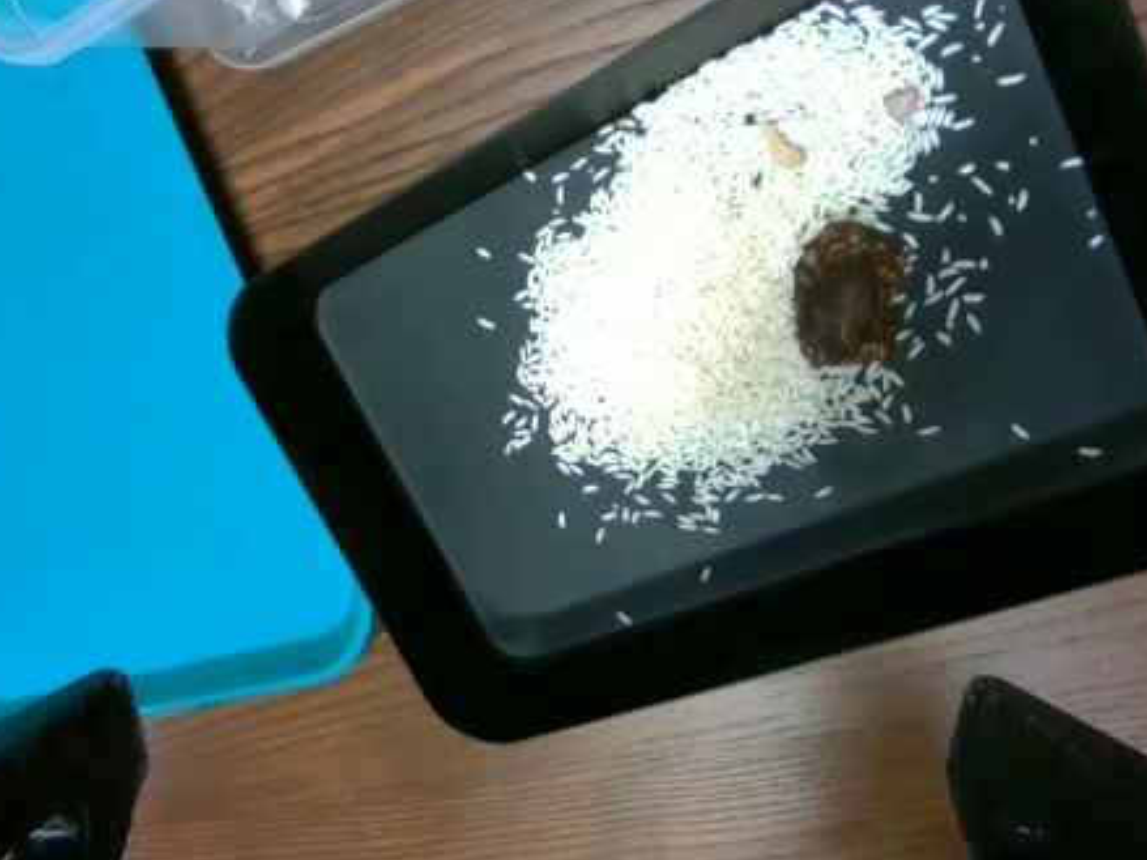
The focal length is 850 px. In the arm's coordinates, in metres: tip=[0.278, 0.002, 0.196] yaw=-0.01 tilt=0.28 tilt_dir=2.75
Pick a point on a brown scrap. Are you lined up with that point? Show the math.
Brown scrap: at (853, 265)
Where the gripper would land: (703, 331)
Error right in the image ~ 0.042 m
Error up in the image ~ 0.025 m
Image right, in the arm's axes = (cos(yaw), sin(yaw)) = (cos(-0.01), sin(-0.01)) = (1.000, -0.010)
Image up, in the arm's axes = (-sin(yaw), cos(yaw)) = (0.010, 1.000)
Move = error right * image right + error up * image up = 0.042 * (1.000, -0.010) + 0.025 * (0.010, 1.000) = (0.042, 0.025) m
Target = tip + move = (0.278, 0.002) + (0.042, 0.025) = (0.320, 0.027) m
Length of the move = sqrt(0.042**2 + 0.025**2) = 0.049 m
Lined up (within 0.02 m)? 0.049 >= 0.02, so no
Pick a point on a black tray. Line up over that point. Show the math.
Black tray: at (970, 521)
Where the gripper would land: (703, 331)
Error right in the image ~ 0.089 m
Error up in the image ~ -0.058 m
Image right, in the arm's axes = (cos(yaw), sin(yaw)) = (cos(-0.01), sin(-0.01)) = (1.000, -0.010)
Image up, in the arm's axes = (-sin(yaw), cos(yaw)) = (0.010, 1.000)
Move = error right * image right + error up * image up = 0.089 * (1.000, -0.010) + (-0.058) * (0.010, 1.000) = (0.088, -0.059) m
Target = tip + move = (0.278, 0.002) + (0.088, -0.059) = (0.366, -0.057) m
Length of the move = sqrt(0.088**2 + (-0.059)**2) = 0.106 m
Lined up before moving (within 0.02 m)? 0.106 >= 0.02, so no
